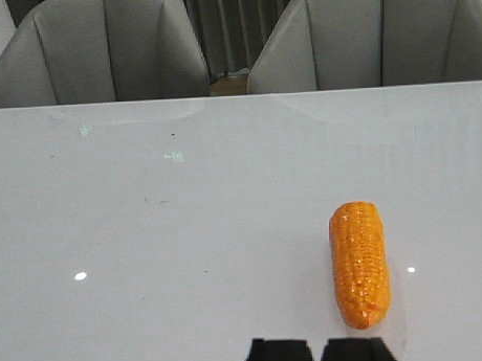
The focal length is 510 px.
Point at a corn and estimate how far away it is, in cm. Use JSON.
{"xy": [359, 263], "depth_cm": 36.3}
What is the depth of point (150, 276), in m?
0.442
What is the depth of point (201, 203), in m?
0.552
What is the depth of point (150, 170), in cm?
64.3
